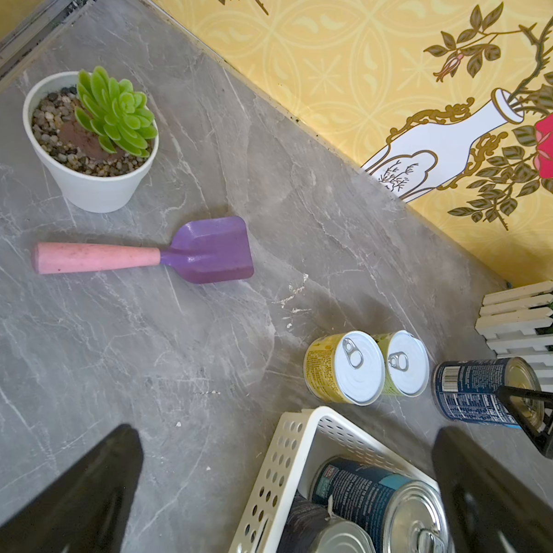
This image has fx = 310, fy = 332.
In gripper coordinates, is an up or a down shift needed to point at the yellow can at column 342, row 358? down
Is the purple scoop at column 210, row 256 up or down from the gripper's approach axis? down
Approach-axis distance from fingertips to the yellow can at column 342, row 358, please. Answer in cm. 20.0
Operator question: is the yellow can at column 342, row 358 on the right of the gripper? yes
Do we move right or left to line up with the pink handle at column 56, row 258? left
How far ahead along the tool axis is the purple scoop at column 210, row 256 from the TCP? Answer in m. 0.252
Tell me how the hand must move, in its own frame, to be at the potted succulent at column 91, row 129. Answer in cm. left by 14.1, up by 7.1, forward by 18.4
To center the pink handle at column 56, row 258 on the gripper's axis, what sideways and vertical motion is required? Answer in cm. left by 18.8, down by 2.2
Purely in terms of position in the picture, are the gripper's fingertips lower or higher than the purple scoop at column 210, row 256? lower
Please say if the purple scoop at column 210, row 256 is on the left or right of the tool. left
